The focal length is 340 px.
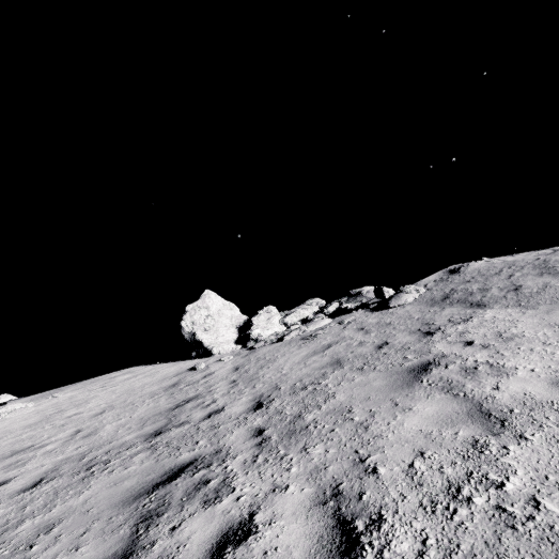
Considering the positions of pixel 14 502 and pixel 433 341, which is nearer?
pixel 14 502

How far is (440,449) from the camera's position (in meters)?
3.49

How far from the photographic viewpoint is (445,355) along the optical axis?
6.14 metres

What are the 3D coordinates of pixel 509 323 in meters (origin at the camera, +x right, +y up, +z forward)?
(4.54, -0.92, 7.02)

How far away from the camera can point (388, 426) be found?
13.9ft

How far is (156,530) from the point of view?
3.40 metres

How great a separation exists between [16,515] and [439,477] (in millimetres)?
5674

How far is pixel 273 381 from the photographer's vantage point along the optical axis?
830cm

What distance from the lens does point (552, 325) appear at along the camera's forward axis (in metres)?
6.27

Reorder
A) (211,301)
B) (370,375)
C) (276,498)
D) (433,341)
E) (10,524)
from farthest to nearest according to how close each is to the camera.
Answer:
(211,301) → (433,341) → (370,375) → (10,524) → (276,498)

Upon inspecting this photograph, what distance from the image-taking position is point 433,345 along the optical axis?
6.87 m

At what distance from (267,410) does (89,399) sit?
8751mm

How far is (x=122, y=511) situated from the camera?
3.96m

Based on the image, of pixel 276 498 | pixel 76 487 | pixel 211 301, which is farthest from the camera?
pixel 211 301

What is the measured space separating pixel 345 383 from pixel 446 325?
3.23 metres

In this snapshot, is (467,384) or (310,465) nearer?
(310,465)

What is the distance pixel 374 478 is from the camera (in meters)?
3.32

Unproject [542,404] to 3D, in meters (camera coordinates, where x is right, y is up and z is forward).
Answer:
(2.86, -1.39, 3.85)

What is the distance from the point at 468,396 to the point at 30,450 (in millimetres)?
9263

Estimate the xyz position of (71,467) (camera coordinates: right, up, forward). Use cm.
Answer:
(-390, -354, 609)

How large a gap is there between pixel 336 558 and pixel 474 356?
4329 mm

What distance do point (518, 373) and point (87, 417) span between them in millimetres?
10402
